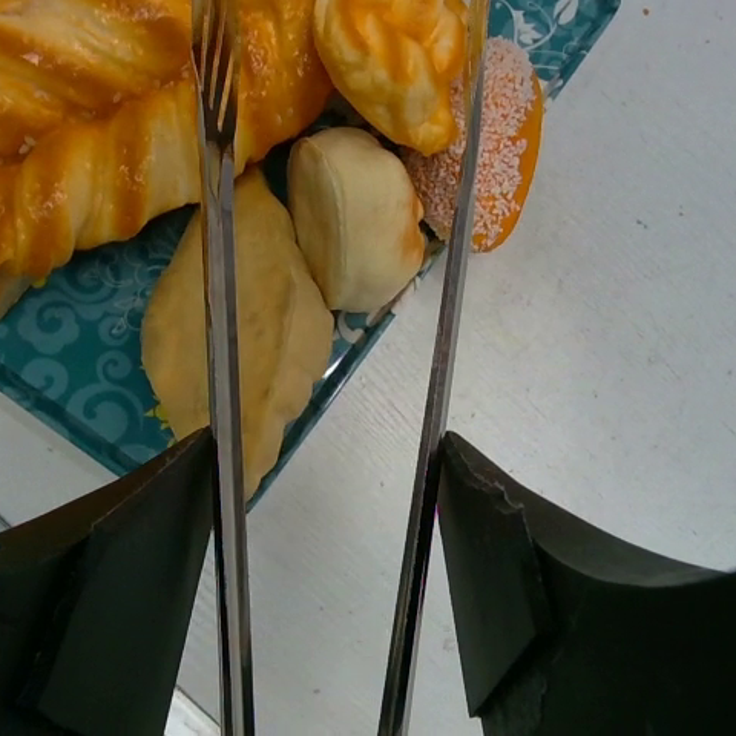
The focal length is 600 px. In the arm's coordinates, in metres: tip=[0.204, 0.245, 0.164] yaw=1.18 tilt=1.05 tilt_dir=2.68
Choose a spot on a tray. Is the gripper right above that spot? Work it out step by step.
Tray: pixel (63, 353)
Where the gripper would land: (299, 456)
Error right in the image: about -0.114 m
Error up in the image: about 0.047 m
Image right, in the arm's axes = (cos(yaw), sin(yaw)) = (cos(1.18), sin(1.18)) = (0.381, 0.925)
Image up, in the arm's axes = (-sin(yaw), cos(yaw)) = (-0.925, 0.381)
Move = error right * image right + error up * image up = -0.114 * (0.381, 0.925) + 0.047 * (-0.925, 0.381) = (-0.087, -0.088) m
Goal = tip + move = (0.204, 0.245) + (-0.087, -0.088) = (0.117, 0.157) m
Distance to move = sqrt((-0.087)^2 + (-0.088)^2) = 0.124 m
Lined up (within 0.02 m)? 0.124 >= 0.02, so no
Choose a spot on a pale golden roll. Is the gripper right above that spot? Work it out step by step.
Pale golden roll: pixel (390, 52)
Where the gripper would land: (299, 456)
Error right in the image: about 0.026 m
Error up in the image: about 0.147 m
Image right, in the arm's axes = (cos(yaw), sin(yaw)) = (cos(1.18), sin(1.18)) = (0.381, 0.925)
Image up, in the arm's axes = (-sin(yaw), cos(yaw)) = (-0.925, 0.381)
Move = error right * image right + error up * image up = 0.026 * (0.381, 0.925) + 0.147 * (-0.925, 0.381) = (-0.126, 0.080) m
Goal = tip + move = (0.204, 0.245) + (-0.126, 0.080) = (0.078, 0.325) m
Distance to move = sqrt((-0.126)^2 + 0.080^2) = 0.149 m
Lined up (within 0.02 m)? 0.149 >= 0.02, so no
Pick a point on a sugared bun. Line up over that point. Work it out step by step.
Sugared bun: pixel (512, 91)
Where the gripper would land: (299, 456)
Error right in the image: about 0.087 m
Error up in the image: about 0.160 m
Image right, in the arm's axes = (cos(yaw), sin(yaw)) = (cos(1.18), sin(1.18)) = (0.381, 0.925)
Image up, in the arm's axes = (-sin(yaw), cos(yaw)) = (-0.925, 0.381)
Move = error right * image right + error up * image up = 0.087 * (0.381, 0.925) + 0.160 * (-0.925, 0.381) = (-0.115, 0.141) m
Goal = tip + move = (0.204, 0.245) + (-0.115, 0.141) = (0.089, 0.386) m
Distance to move = sqrt((-0.115)^2 + 0.141^2) = 0.182 m
Lined up already (within 0.02 m)? 0.182 >= 0.02, so no
